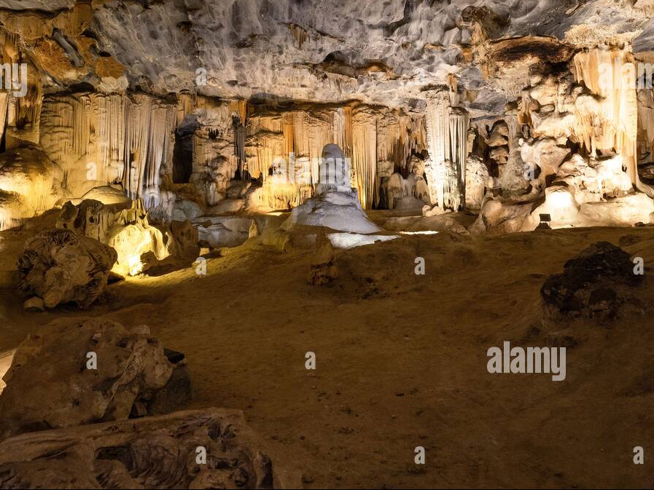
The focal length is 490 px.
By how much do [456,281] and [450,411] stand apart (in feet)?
15.8

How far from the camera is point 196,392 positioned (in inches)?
210

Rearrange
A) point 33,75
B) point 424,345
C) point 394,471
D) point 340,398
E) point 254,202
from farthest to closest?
point 254,202 → point 33,75 → point 424,345 → point 340,398 → point 394,471

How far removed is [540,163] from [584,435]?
13.3 m

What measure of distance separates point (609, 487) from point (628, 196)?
493 inches

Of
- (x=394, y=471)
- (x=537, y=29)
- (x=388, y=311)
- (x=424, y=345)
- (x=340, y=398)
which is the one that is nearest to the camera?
(x=394, y=471)

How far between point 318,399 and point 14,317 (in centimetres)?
783

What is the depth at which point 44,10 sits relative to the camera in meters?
14.0

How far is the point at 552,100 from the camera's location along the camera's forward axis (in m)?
15.6

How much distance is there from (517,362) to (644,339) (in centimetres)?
121

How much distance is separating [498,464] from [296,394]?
7.14 ft

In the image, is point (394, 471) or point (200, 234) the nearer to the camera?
point (394, 471)

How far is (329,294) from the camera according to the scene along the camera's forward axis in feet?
32.2

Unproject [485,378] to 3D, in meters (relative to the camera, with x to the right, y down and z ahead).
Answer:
(1.66, 1.39, 5.35)

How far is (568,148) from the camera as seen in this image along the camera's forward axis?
50.0ft

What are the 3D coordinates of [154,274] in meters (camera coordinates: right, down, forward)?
(-4.73, 0.78, 13.52)

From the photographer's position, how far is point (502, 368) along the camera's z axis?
5516 mm

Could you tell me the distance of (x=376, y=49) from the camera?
15.6 meters

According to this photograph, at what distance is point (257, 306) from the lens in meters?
9.52

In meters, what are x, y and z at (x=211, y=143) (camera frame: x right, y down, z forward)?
(-5.01, -4.42, 21.03)

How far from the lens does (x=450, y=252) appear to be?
10.3 meters

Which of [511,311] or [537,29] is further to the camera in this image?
[537,29]

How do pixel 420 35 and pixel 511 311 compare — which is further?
pixel 420 35
